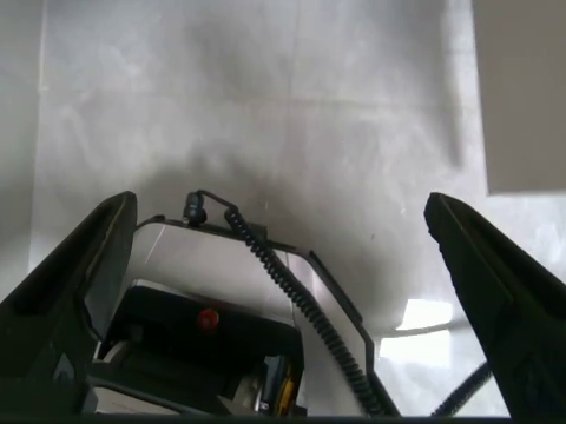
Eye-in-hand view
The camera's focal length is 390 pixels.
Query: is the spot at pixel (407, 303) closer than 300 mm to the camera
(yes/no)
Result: no
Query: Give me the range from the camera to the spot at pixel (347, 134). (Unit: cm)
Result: It's about 71.1 cm away.
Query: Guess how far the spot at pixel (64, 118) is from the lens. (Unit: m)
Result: 0.745 m from the camera.
